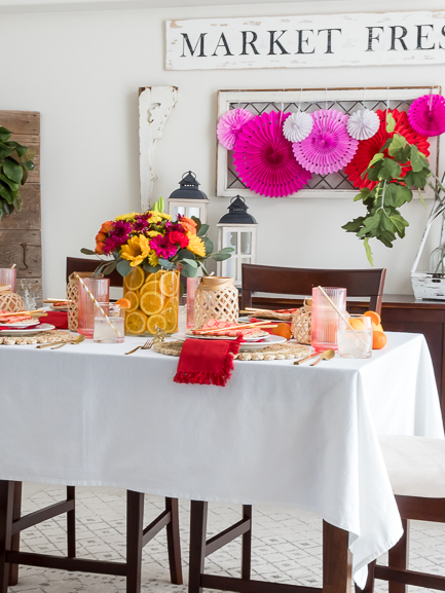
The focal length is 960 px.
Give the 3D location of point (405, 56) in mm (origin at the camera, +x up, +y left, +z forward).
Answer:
(1070, -812, 4332)

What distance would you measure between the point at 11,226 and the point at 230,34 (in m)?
1.40

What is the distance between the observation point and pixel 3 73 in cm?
486

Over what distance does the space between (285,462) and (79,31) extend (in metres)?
3.22

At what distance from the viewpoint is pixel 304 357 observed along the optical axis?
220 cm

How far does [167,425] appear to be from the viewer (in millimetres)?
2205

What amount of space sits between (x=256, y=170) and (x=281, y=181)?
0.13m

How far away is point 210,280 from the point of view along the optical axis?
2.49 metres

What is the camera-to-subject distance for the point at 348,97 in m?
4.39

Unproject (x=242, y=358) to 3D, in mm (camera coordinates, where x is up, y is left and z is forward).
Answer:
(-139, -44, 2168)

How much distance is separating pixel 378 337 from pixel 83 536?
1.80 meters

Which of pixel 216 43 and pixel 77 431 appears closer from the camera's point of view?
pixel 77 431

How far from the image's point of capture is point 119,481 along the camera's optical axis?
2262 mm

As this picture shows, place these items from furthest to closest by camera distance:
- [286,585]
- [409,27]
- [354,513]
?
[409,27] → [286,585] → [354,513]

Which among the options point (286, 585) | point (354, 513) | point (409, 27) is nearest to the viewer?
point (354, 513)

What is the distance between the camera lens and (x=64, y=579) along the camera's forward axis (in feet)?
10.6

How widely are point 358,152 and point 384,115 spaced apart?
0.20 meters

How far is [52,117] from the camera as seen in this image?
481 centimetres

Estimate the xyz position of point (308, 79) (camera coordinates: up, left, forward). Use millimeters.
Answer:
(999, -396, 4465)

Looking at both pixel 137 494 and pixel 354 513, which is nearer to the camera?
pixel 354 513

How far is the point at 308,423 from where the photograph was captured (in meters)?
2.10

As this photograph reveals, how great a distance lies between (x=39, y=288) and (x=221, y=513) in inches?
58.9
